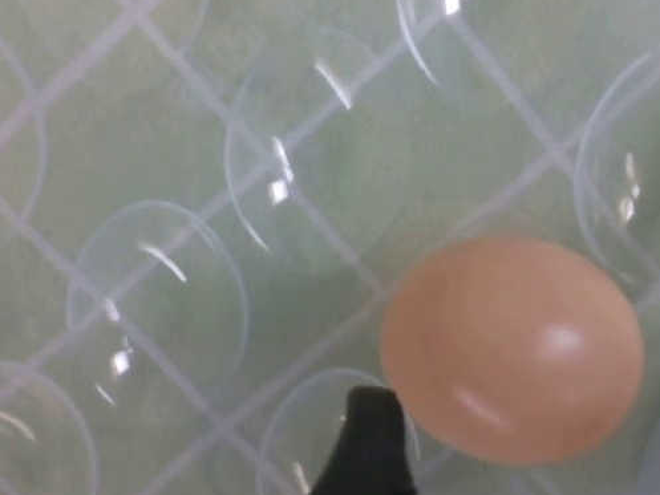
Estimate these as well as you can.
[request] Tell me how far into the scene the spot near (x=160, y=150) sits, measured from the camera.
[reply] 17.5 centimeters.
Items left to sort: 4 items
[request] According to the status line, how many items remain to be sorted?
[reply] 4 items
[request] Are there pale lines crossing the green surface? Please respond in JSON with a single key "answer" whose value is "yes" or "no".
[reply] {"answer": "yes"}
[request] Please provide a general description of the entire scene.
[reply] A smooth, rounded orange object sits on a green surface marked with a grid of pale lines. Several transparent, circular shapes with bright reflections are spread over the surface. A dark, blurred object extends into view from the bottom edge.
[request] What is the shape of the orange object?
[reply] Rounded, roughly oval
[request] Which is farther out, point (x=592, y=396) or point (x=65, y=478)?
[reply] Point (x=65, y=478).
